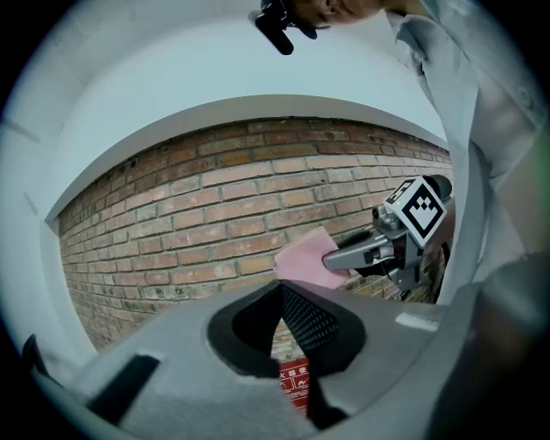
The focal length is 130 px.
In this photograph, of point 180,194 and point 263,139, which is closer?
point 180,194

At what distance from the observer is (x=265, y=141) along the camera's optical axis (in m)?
0.420

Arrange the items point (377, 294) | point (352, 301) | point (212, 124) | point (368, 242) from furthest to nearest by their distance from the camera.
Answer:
point (377, 294)
point (212, 124)
point (368, 242)
point (352, 301)

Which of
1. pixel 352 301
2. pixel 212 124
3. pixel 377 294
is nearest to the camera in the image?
pixel 352 301

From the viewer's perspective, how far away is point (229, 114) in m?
0.329

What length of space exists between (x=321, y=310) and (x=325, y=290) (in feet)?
0.089

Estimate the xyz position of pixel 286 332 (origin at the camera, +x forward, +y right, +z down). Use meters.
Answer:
(0.375, 0.035, 0.407)

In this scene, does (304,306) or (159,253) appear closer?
(304,306)

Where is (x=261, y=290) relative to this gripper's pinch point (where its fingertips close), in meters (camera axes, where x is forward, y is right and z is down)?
(-0.022, -0.019, 0.000)

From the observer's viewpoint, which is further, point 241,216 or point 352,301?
point 241,216

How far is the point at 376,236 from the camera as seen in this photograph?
6.35 inches

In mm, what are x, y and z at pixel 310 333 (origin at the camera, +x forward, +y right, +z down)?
(68, 23, 77)

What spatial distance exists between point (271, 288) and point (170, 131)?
0.526m

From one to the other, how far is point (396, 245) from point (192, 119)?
56.8 centimetres

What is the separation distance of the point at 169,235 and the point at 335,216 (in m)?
0.569

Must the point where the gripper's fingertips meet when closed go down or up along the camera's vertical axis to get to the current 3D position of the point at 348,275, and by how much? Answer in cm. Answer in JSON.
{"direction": "down", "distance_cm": 4.6}

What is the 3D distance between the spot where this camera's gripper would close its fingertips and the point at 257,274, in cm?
31.0

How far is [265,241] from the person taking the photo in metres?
0.394

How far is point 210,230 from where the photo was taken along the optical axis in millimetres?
378

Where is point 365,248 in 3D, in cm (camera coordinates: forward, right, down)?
(15.8, 12.4, 4.3)

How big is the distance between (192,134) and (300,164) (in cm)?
42.6

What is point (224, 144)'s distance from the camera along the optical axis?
40.3 centimetres

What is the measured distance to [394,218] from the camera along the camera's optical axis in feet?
0.492

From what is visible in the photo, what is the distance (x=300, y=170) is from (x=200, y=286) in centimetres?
51.2

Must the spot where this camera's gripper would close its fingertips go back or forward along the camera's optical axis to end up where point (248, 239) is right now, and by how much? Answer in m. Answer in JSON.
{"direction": "forward", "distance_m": 0.279}

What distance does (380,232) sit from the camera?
16.7cm

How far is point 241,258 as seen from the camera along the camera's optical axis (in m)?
0.385
